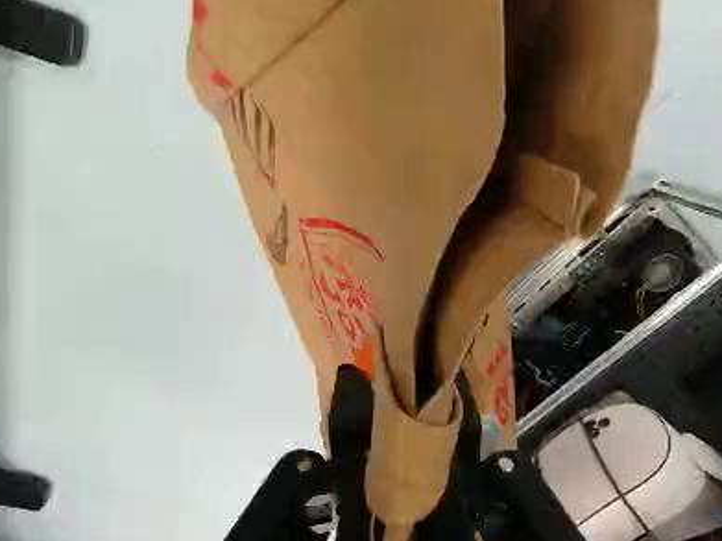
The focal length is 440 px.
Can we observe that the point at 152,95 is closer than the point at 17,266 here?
Yes

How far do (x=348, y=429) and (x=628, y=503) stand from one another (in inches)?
11.53

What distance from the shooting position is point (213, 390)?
0.856 m

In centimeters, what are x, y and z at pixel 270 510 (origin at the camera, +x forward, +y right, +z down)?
(11.2, -2.3, 6.1)

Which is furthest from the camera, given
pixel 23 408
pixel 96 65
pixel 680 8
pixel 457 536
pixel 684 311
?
pixel 23 408

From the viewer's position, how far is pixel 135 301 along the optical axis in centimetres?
80.3

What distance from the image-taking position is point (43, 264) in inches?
31.17

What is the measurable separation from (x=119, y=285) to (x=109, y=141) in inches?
9.46

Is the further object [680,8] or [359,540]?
[680,8]

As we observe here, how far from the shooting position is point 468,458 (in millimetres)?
130

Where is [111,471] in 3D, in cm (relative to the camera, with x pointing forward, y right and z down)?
(94.6, -51.1, 41.8)

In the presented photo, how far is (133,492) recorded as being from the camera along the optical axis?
961 millimetres

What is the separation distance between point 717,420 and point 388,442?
0.392m

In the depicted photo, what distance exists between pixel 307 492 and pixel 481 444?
0.176 feet

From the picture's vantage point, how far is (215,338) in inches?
32.09

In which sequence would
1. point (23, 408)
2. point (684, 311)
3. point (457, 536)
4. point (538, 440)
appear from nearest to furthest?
1. point (457, 536)
2. point (684, 311)
3. point (538, 440)
4. point (23, 408)

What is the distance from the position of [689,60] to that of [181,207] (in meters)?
0.797

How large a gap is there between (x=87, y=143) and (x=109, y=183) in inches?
2.55

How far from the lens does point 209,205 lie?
2.393 ft

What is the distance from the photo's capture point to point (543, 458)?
38.3 cm

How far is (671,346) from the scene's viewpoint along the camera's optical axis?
384 millimetres

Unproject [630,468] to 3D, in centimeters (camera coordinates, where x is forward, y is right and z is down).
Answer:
(31.1, 20.5, 15.1)
